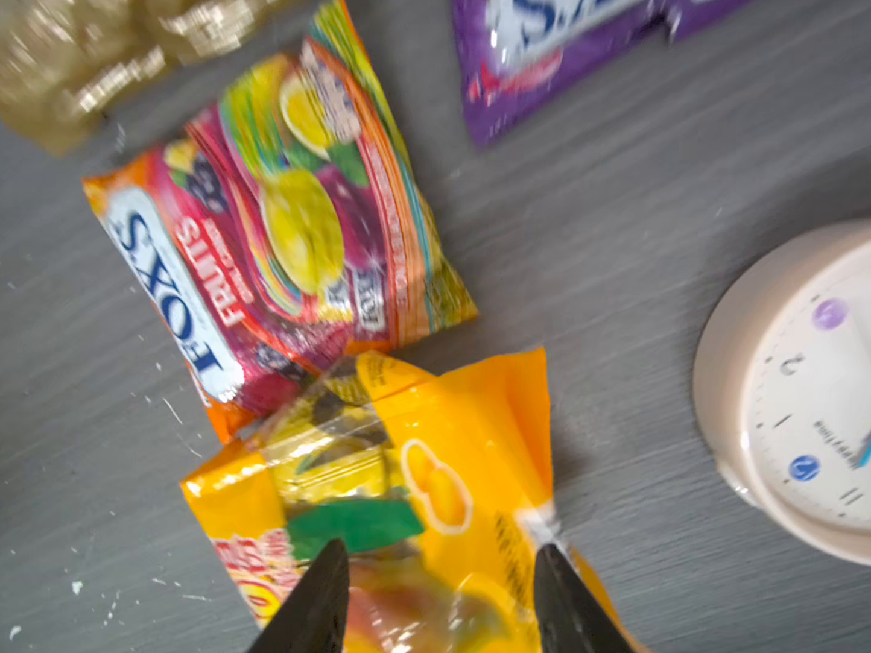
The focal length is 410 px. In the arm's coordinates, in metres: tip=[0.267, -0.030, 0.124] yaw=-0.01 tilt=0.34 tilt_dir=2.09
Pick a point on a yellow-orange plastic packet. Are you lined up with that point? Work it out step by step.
Yellow-orange plastic packet: at (403, 460)
Spot straight below the gripper: (464, 495)
Offset right in the picture ~ -0.020 m
Offset up in the picture ~ 0.008 m
Picture right, in the arm's axes = (cos(yaw), sin(yaw)) = (cos(-0.01), sin(-0.01)) = (1.000, -0.010)
Picture up, in the arm's axes = (-sin(yaw), cos(yaw)) = (0.010, 1.000)
Move = offset right * picture right + offset up * picture up = -0.020 * (1.000, -0.010) + 0.008 * (0.010, 1.000) = (-0.020, 0.008) m
Goal = tip + move = (0.267, -0.030) + (-0.020, 0.008) = (0.247, -0.022) m
Length of the move = sqrt((-0.020)**2 + 0.008**2) = 0.022 m
Lined up (within 0.02 m)? 0.022 >= 0.02, so no
